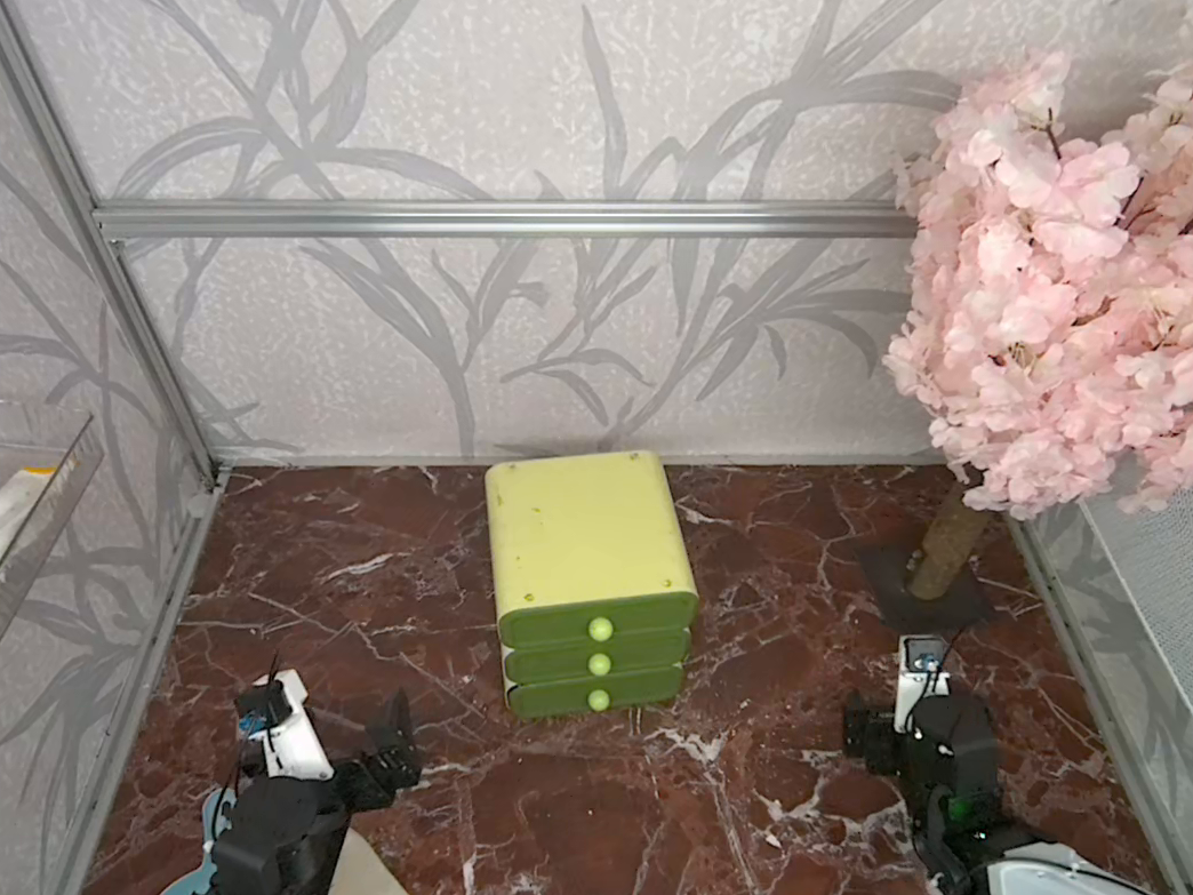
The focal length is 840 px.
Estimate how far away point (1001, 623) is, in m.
1.061
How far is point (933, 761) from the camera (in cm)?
69.0
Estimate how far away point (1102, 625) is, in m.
1.072
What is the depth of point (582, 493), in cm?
90.4
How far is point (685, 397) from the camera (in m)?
1.192
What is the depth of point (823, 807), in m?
0.906
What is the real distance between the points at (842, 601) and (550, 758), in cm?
43.1
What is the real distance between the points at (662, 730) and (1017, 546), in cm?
59.0
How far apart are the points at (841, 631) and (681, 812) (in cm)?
32.1
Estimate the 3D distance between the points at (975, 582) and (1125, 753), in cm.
25.6
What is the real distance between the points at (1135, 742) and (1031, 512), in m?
0.364
